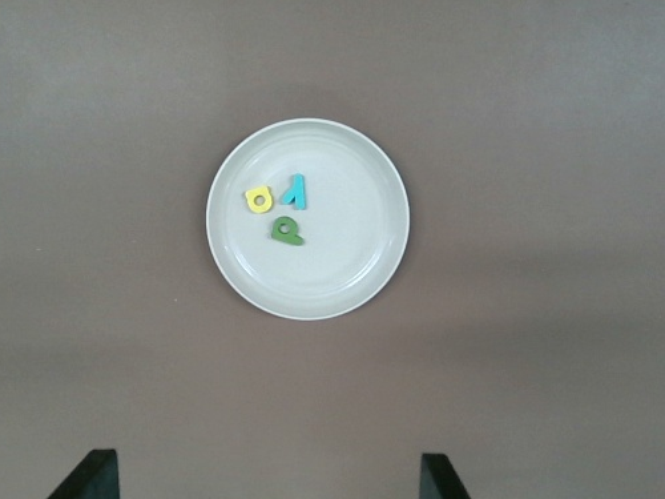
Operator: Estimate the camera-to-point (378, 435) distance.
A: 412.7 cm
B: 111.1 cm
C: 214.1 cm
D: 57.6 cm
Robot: D
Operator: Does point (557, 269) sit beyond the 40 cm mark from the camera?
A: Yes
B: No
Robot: A
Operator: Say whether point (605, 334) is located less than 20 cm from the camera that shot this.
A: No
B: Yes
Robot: A
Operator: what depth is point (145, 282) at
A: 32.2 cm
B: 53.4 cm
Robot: B
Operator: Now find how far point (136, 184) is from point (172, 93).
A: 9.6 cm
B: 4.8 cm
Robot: A
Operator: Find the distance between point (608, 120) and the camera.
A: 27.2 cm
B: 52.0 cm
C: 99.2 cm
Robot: B
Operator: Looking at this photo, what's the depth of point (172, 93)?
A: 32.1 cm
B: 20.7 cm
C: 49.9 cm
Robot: C
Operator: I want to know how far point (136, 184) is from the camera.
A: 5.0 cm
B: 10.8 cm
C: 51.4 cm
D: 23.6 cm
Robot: C
